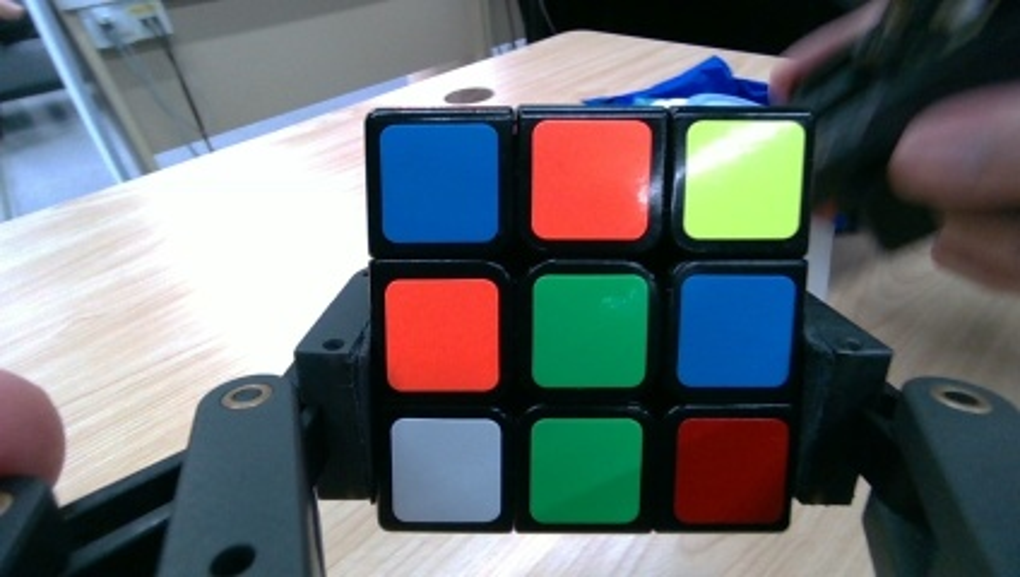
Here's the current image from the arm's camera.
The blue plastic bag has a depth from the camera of 37.4 cm.
